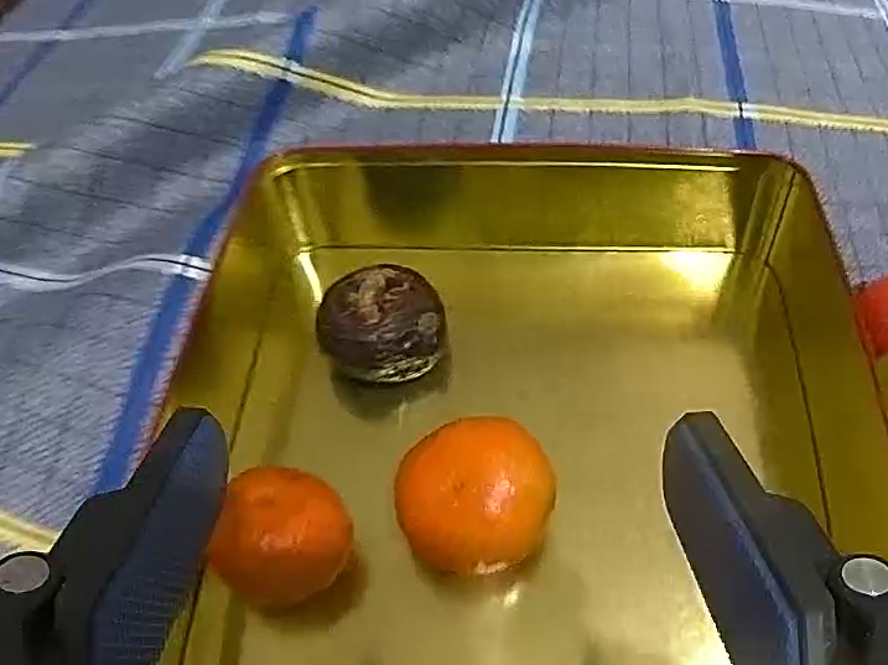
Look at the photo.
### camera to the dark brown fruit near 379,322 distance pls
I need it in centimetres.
Approximately 21.8 cm.

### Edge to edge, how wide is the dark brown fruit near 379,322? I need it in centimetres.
Probably around 3.8 cm.

